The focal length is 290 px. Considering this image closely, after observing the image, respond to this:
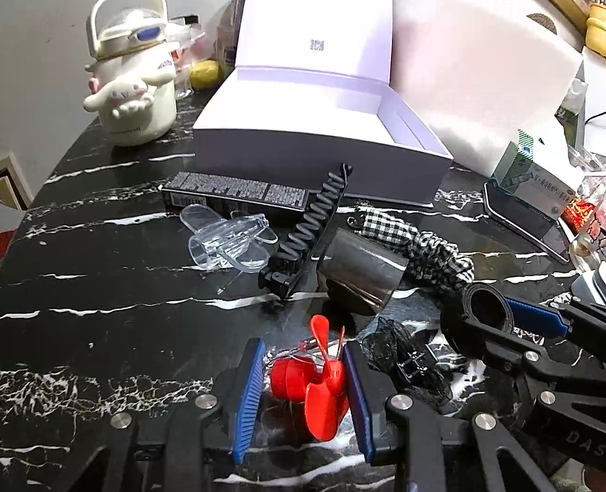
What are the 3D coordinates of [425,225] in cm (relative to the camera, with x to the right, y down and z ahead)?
(11.2, -2.1, 24.6)

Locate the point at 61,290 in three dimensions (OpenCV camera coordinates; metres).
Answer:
(-0.179, 0.027, 0.154)

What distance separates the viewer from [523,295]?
0.674ft

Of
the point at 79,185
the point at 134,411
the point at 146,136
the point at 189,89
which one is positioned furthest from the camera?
the point at 189,89

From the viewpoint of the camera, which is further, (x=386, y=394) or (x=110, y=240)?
(x=110, y=240)

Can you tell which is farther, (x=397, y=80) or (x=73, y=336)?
(x=397, y=80)

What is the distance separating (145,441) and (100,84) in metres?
0.32

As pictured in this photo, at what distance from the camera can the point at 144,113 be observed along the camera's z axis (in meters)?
0.25

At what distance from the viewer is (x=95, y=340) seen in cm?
13.7

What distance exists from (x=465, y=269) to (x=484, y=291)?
29mm

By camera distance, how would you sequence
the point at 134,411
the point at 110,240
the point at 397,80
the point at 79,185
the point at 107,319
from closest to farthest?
the point at 134,411, the point at 107,319, the point at 110,240, the point at 79,185, the point at 397,80

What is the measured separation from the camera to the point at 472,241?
0.24m

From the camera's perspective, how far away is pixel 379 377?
0.09 m

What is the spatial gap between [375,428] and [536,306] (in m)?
0.14

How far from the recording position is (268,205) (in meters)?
0.21

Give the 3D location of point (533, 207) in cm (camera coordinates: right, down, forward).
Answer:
(32.0, -6.3, 30.1)

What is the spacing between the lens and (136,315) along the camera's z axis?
0.504ft

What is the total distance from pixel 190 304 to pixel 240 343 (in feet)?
0.14

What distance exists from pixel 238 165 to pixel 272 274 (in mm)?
116

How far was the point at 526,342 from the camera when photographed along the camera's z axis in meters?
0.10

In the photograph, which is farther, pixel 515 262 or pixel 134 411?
pixel 515 262

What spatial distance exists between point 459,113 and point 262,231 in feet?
1.04

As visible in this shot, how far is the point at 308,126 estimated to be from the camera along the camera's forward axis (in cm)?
34.2
